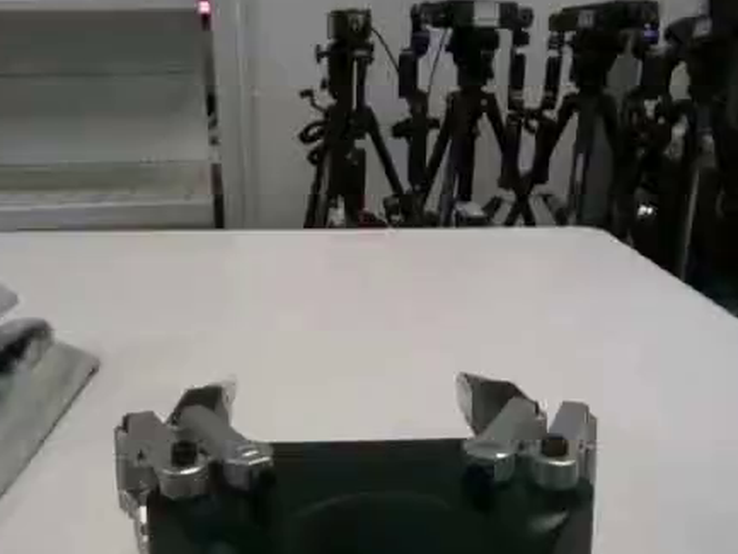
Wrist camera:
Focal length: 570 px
Of point [599, 432] and point [457, 149], which has the smaller depth? Return JSON. Answer: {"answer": "point [599, 432]"}
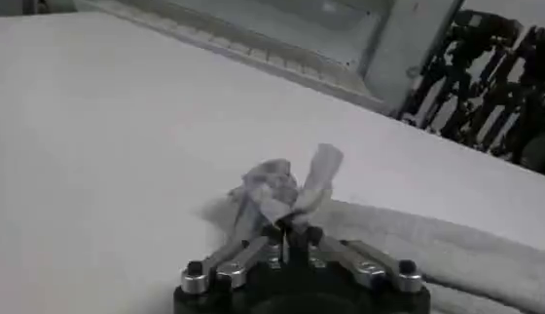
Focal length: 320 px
Of point [468, 26] and point [263, 145], which has the smaller depth? Return JSON. Answer: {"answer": "point [263, 145]"}
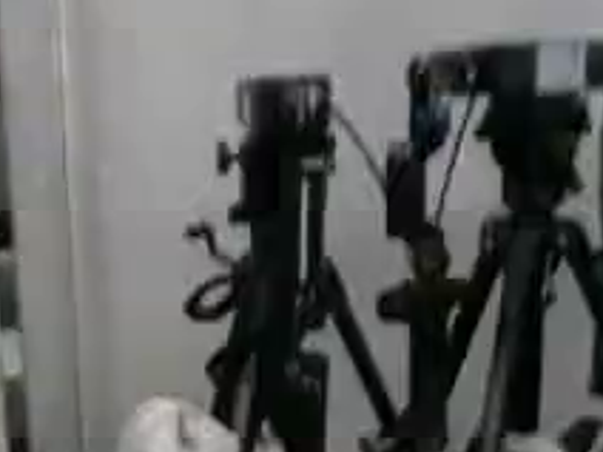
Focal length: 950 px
Of point [516, 299] and point [137, 345], which has the smaller depth? Return JSON. Answer: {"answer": "point [516, 299]"}
